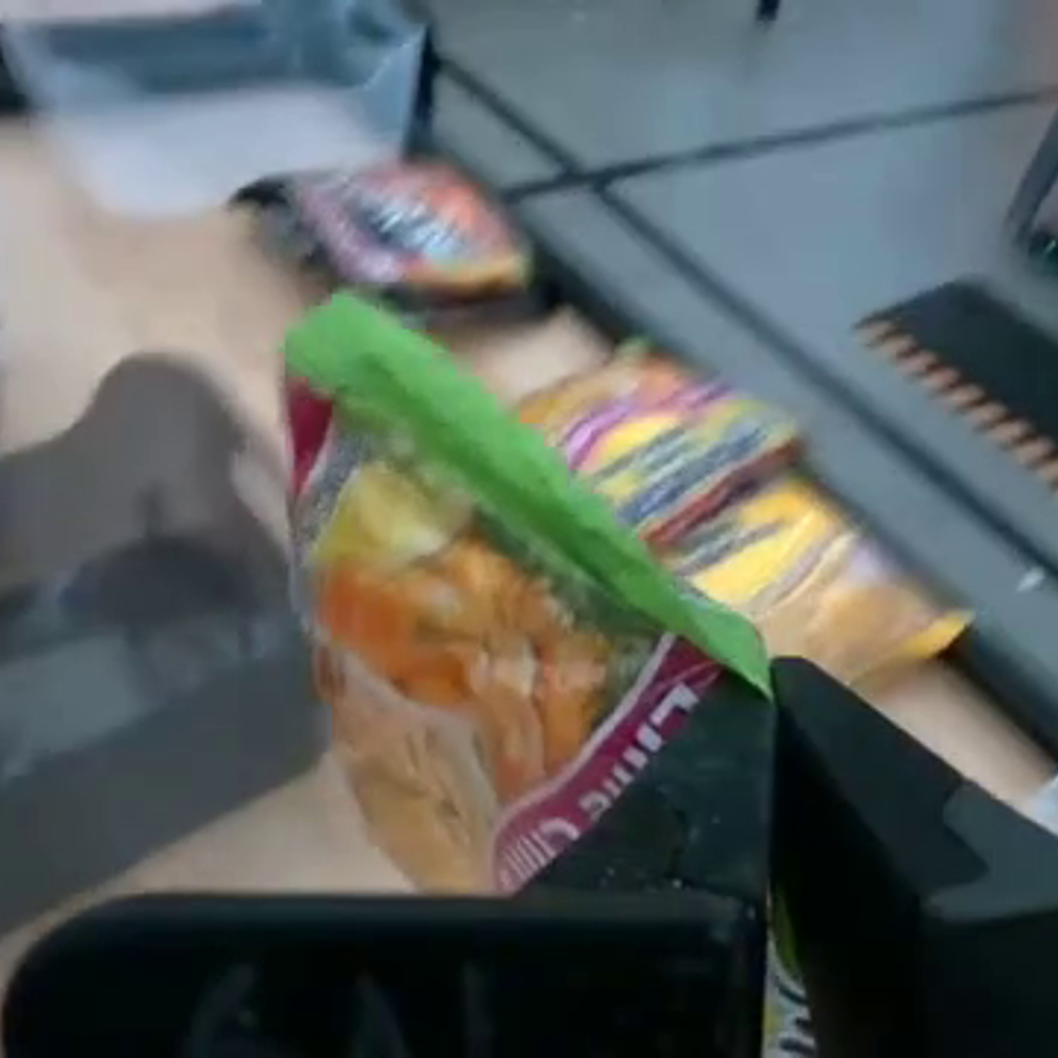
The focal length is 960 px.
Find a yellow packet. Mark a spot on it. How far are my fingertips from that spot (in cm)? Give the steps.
Where the fingertips would meet: at (756, 699), depth ≈ 10.9 cm
Yellow packet: at (774, 556), depth ≈ 38.6 cm
Ahead = object depth - fingertip depth = 38.6 - 10.9 = 27.7 cm
Right of the fingertips ≈ 3.4 cm
Down from the fingertips ≈ -1.1 cm
Straight-line distance = sqrt(ahead^2 + right^2 + down^2) = sqrt(27.7^2 + 3.4^2 + (-1.1)^2) = 27.9 cm
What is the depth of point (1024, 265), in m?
2.505
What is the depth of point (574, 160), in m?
2.417
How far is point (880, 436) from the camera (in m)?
1.893
